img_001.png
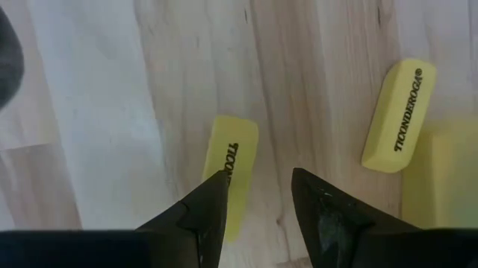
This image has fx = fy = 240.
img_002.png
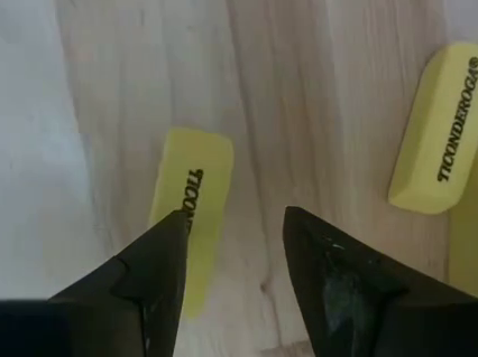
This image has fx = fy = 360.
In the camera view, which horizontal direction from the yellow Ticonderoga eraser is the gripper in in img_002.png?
left
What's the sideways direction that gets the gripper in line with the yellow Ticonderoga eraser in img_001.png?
right
